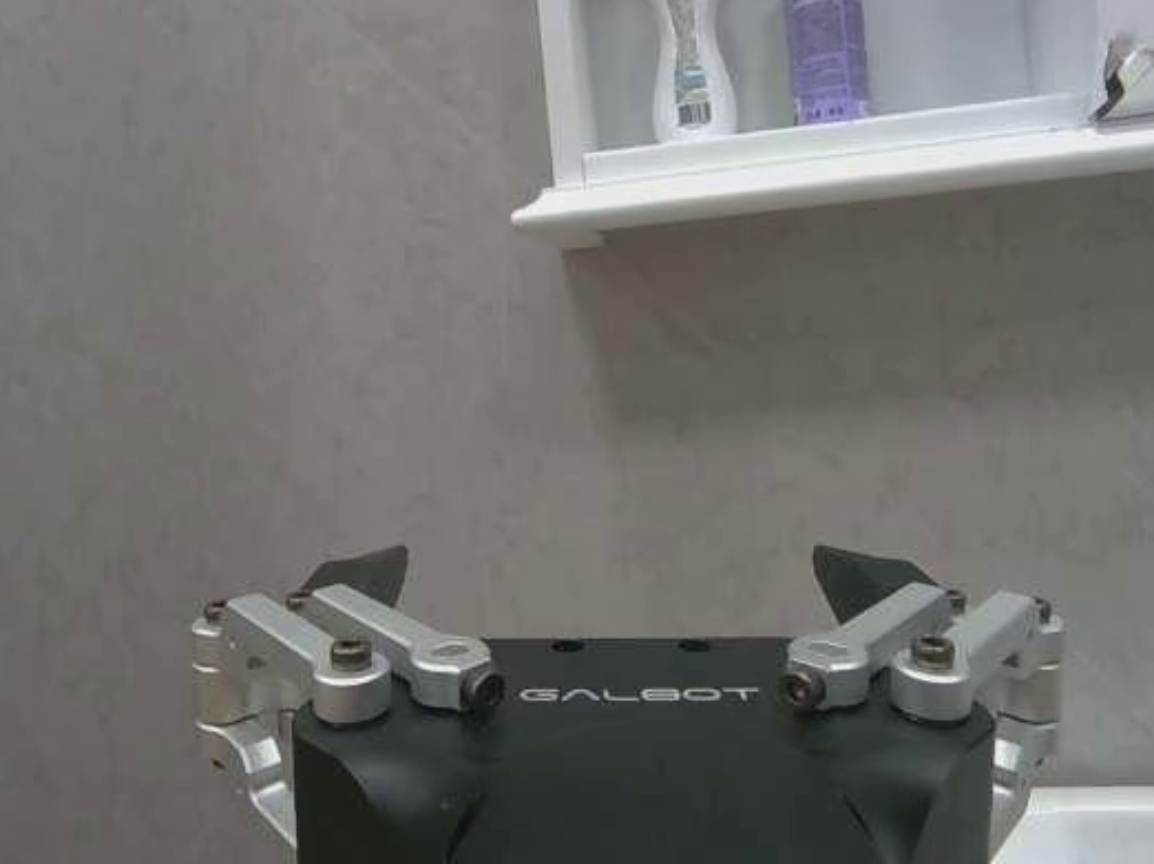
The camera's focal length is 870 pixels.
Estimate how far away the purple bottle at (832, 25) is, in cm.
48.7
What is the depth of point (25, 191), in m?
0.673
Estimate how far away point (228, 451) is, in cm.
65.0
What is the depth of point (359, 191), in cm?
62.0
